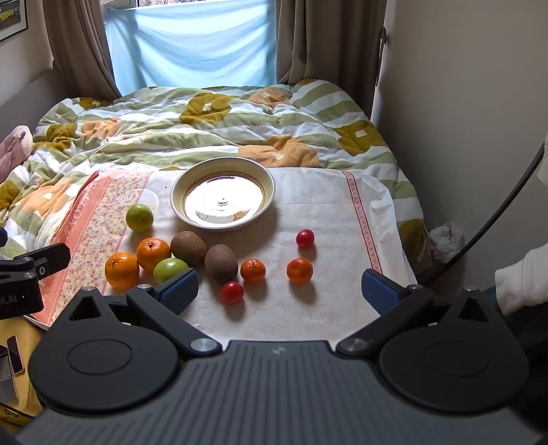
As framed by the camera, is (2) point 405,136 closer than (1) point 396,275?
No

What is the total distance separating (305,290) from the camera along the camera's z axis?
374mm

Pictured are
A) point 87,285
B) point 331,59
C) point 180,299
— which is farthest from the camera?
point 331,59

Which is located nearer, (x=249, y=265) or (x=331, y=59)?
(x=249, y=265)

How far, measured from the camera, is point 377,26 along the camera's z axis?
109.5cm

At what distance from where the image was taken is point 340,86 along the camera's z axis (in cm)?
140.7

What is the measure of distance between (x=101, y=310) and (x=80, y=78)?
1.95 metres

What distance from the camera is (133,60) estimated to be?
134.4 cm

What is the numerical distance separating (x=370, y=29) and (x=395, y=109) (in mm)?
511

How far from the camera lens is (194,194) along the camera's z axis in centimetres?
50.1

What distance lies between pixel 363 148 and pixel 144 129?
3.167 feet

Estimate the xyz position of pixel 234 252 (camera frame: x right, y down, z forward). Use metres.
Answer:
(-0.072, 0.070, 0.419)

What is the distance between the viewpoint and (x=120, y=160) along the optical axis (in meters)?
0.91

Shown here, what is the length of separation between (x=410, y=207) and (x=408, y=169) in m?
0.52

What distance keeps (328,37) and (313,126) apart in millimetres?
611

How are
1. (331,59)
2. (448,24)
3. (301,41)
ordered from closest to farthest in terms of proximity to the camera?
(448,24) → (301,41) → (331,59)

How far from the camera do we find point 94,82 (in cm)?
124.6

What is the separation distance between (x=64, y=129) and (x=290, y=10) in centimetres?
134.1

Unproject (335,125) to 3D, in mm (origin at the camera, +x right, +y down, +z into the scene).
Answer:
(266, -387, 1104)

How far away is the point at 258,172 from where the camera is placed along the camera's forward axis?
0.53 metres

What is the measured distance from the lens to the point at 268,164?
34.16 inches

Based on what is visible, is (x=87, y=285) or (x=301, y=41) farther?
(x=301, y=41)

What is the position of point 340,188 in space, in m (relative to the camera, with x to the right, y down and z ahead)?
(0.136, -0.048, 0.533)
